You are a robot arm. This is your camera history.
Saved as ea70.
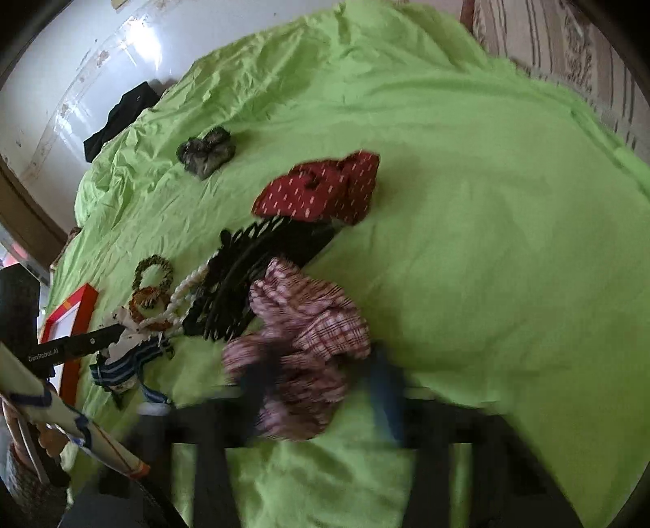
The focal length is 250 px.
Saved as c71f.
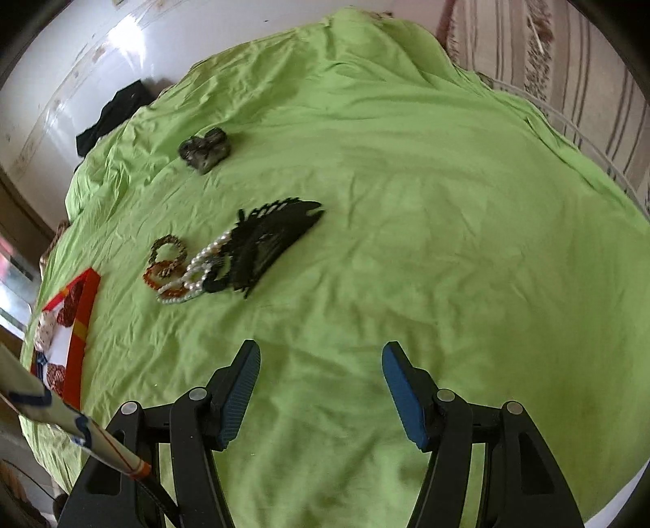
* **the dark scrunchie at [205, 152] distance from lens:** 0.35 metres.
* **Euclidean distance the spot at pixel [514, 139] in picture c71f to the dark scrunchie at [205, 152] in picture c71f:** 0.47 metres.
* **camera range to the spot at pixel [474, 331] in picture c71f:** 0.14 metres.
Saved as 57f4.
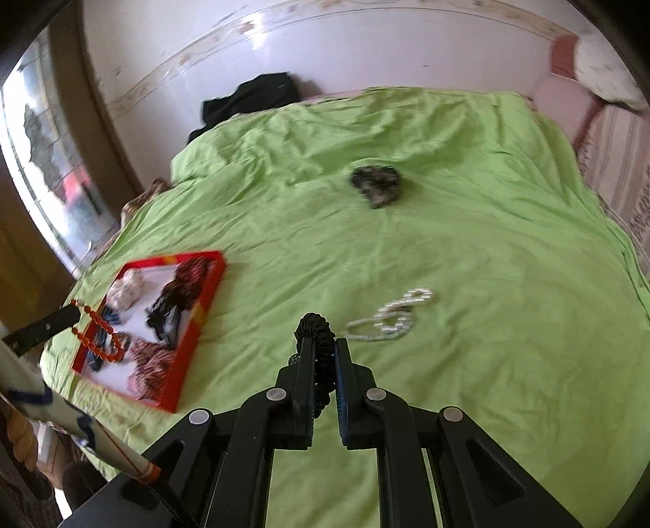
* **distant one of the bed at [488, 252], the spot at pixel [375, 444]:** The bed at [488, 252].
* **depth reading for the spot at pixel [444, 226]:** 0.36 metres.
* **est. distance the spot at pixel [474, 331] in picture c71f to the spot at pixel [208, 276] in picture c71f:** 0.24 metres.
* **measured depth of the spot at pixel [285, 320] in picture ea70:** 0.12 metres.
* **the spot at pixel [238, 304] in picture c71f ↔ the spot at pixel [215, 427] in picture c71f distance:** 0.15 metres.
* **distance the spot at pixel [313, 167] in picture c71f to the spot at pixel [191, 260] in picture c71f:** 0.18 metres.
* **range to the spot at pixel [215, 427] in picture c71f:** 0.06 metres.
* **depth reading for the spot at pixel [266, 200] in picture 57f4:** 0.53 metres.
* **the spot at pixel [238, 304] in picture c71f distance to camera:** 0.21 metres.
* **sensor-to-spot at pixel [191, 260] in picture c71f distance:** 0.26 metres.
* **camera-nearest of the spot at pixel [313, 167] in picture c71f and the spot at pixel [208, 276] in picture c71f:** The spot at pixel [208, 276] in picture c71f.
